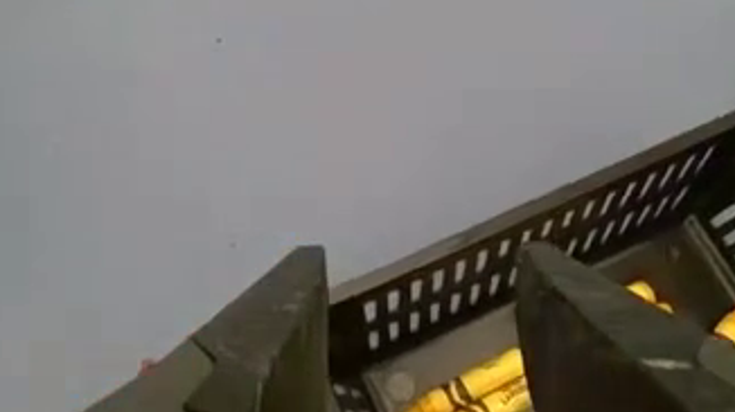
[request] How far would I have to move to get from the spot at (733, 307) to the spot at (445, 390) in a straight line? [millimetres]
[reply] It's about 100 millimetres.
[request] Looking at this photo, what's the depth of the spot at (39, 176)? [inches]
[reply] 10 inches from the camera.
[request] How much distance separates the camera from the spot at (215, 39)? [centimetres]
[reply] 28 centimetres from the camera.
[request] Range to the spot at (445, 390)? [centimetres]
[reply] 22 centimetres from the camera.
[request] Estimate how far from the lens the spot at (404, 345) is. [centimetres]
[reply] 23 centimetres.
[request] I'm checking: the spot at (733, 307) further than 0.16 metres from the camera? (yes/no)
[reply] Yes
